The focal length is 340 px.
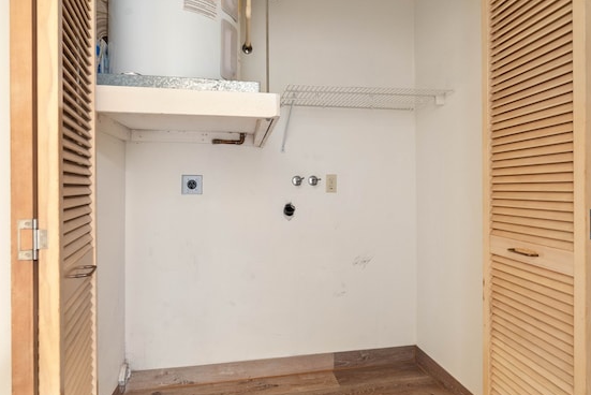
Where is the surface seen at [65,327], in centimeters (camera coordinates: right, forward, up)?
(-61, 89, -35)

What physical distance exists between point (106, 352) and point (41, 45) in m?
1.38

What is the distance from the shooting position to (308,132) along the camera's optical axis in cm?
204

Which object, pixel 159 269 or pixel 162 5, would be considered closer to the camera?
pixel 162 5

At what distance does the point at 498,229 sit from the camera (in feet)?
4.24

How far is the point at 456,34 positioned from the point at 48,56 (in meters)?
1.82

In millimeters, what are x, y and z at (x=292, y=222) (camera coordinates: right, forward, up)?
(-21, 2041, -152)

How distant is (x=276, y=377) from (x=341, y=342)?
0.44m

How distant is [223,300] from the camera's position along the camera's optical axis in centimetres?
196

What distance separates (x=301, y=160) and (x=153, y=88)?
3.38 feet

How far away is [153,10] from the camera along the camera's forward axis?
1.22 meters

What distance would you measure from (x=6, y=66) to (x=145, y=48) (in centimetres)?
51

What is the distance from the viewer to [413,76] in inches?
85.2

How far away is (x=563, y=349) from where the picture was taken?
1039 mm

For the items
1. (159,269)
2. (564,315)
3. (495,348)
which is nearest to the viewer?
(564,315)

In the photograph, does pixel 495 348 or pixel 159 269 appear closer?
pixel 495 348

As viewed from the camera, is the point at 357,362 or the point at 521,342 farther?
the point at 357,362

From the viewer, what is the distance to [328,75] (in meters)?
2.07

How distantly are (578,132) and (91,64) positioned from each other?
59.3 inches

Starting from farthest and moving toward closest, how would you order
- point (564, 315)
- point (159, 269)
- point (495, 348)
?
1. point (159, 269)
2. point (495, 348)
3. point (564, 315)

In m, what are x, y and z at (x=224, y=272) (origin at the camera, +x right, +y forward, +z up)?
(-0.42, 1.97, -0.44)

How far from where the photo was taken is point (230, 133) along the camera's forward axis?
192 cm

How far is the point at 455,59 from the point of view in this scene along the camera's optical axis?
1785mm
